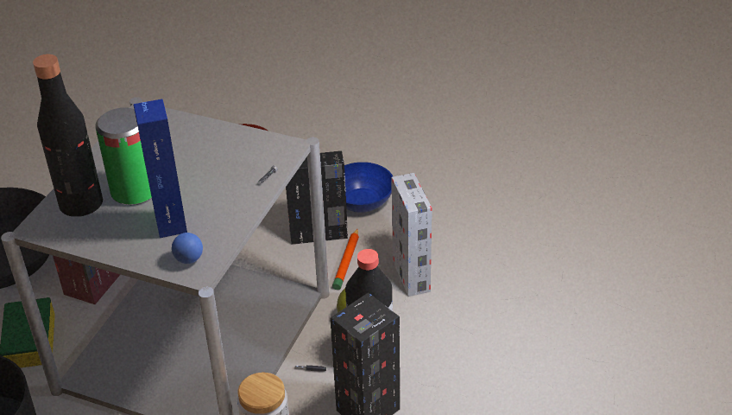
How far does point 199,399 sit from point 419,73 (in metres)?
0.930

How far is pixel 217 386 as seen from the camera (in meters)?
1.510

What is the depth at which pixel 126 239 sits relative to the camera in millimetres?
1481

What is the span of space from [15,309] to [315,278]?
1.580 feet

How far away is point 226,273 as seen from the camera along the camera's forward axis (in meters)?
1.865

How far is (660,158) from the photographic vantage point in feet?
6.841

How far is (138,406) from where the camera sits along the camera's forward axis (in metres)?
1.657

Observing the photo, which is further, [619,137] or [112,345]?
[619,137]

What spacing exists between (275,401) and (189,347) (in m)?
0.298

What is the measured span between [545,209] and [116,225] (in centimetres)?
81.1

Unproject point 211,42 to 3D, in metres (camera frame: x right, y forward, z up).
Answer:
(-0.335, 2.425, 0.356)

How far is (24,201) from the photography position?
1996 millimetres

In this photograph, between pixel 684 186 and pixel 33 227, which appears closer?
pixel 33 227

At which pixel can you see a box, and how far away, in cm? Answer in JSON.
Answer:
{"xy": [330, 200], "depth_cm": 187.9}

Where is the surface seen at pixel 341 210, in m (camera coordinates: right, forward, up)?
(-0.042, 1.897, -0.005)

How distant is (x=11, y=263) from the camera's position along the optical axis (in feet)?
4.957

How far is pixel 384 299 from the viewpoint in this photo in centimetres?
162.0

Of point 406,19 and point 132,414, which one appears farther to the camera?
point 406,19
